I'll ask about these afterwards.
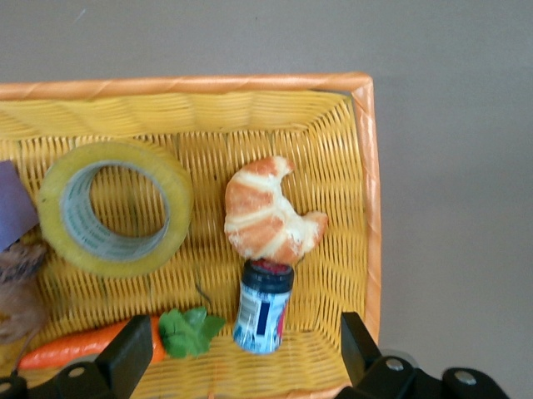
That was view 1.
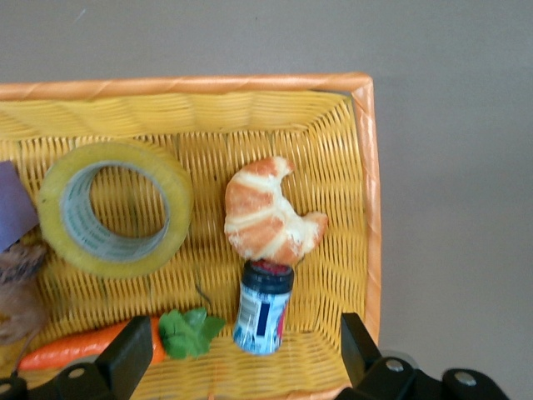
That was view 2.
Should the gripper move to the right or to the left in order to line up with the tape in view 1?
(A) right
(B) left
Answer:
B
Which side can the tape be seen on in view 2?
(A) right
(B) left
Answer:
B
